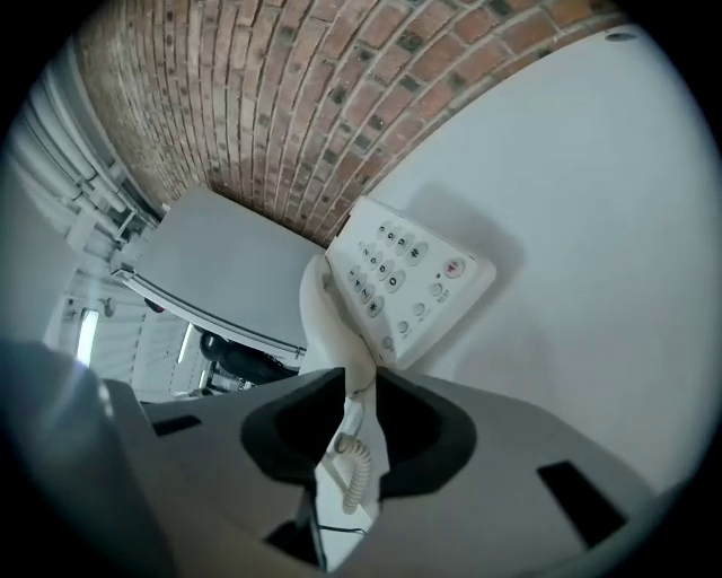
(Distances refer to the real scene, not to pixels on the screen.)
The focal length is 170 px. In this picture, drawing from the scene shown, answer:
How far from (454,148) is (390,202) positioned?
16.3 centimetres

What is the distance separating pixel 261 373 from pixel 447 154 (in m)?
1.184

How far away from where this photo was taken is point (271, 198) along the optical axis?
65.8 cm

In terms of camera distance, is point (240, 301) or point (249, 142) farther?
point (240, 301)

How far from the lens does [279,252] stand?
70.7cm

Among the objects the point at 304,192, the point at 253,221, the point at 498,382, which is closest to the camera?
the point at 498,382

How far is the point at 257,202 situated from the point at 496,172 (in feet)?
2.971

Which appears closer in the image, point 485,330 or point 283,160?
point 485,330

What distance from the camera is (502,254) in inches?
4.39

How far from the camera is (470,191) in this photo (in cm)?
15.9

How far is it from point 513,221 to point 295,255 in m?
0.769

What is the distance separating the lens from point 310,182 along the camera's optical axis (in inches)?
21.05

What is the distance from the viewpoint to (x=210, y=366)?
3.401 metres

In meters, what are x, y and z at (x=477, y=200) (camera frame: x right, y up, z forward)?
(0.123, 0.091, 0.148)

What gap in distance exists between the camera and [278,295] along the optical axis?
68.4cm

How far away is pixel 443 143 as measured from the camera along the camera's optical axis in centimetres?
23.9

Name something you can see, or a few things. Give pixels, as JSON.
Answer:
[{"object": "coiled cord", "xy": [355, 464]}, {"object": "handset", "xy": [328, 316]}]

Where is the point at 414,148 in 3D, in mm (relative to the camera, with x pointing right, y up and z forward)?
(132, 341, 343)
